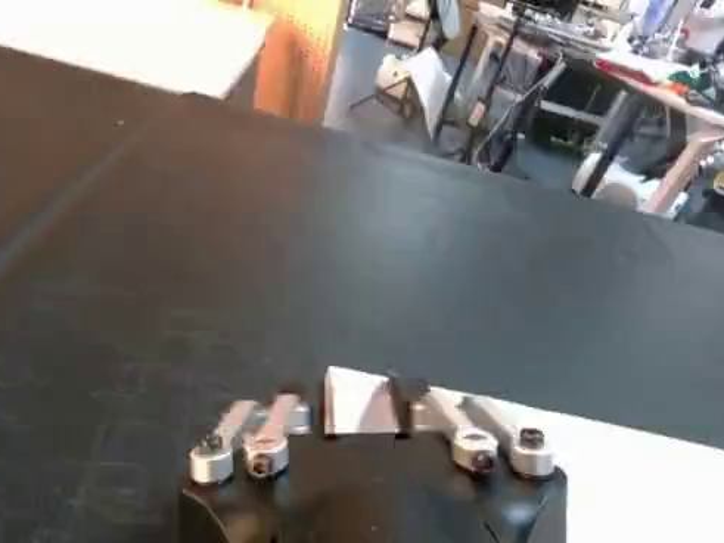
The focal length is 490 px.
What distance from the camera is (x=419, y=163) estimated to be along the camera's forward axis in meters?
0.507

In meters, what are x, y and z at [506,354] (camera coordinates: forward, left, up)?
(0.301, -0.087, -0.051)

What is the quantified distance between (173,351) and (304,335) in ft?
0.227

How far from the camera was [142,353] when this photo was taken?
22.4 centimetres

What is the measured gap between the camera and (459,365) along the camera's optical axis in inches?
11.09

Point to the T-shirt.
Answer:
(359,399)

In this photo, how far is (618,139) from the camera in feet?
7.610

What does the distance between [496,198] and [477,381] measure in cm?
26.4

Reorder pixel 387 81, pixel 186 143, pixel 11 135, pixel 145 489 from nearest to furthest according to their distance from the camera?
1. pixel 145 489
2. pixel 11 135
3. pixel 186 143
4. pixel 387 81

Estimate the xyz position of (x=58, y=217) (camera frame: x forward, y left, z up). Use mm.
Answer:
(283, 185, 33)

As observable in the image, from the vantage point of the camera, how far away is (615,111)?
3.645 meters

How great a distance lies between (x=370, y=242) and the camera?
0.360 meters

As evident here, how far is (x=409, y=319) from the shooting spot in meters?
0.302

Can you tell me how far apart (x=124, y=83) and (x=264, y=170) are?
202 mm

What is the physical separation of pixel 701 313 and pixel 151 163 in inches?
18.03

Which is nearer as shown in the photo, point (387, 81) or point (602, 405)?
point (602, 405)

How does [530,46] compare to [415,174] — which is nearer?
[415,174]

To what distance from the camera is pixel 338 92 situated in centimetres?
357.6
